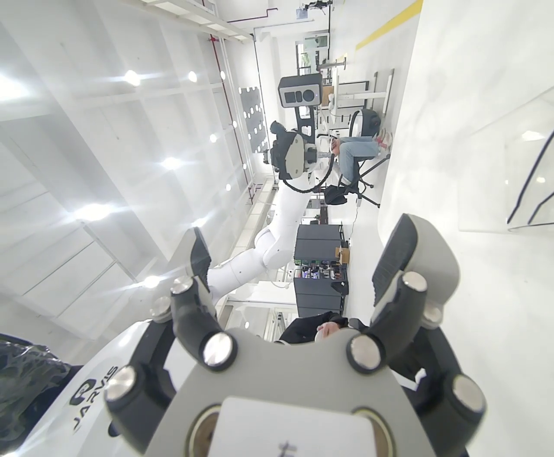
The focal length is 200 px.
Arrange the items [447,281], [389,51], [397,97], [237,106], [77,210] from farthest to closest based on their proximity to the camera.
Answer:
1. [237,106]
2. [77,210]
3. [389,51]
4. [397,97]
5. [447,281]

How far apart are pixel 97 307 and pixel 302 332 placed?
4.255 m

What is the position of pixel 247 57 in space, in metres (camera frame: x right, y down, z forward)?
(-1.305, -4.419, 5.458)

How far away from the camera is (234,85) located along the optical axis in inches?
226.61

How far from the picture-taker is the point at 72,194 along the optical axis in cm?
301.3

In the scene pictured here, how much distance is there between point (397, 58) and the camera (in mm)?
2126

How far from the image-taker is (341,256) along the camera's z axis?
4914 mm

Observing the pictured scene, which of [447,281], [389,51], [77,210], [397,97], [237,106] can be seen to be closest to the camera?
[447,281]

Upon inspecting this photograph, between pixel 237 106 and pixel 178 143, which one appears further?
pixel 237 106

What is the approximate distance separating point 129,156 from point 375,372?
477.8cm

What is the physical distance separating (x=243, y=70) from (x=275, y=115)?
1.492 metres

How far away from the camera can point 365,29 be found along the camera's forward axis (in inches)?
121.56

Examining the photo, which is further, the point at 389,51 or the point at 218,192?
the point at 218,192

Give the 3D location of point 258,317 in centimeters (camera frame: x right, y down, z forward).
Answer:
(-103.7, 307.3, 565.3)

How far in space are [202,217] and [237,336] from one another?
5.380 metres

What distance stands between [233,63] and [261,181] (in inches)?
138.25

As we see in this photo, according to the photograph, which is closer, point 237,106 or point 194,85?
point 194,85

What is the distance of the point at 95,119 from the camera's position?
312.5cm

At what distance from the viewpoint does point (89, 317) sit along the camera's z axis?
10.616ft

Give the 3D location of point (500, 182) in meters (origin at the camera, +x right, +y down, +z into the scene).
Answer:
(0.203, -0.030, 0.189)

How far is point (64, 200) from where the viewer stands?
2.943m

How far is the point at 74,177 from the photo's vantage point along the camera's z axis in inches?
118.94

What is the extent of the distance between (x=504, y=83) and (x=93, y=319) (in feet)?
16.817
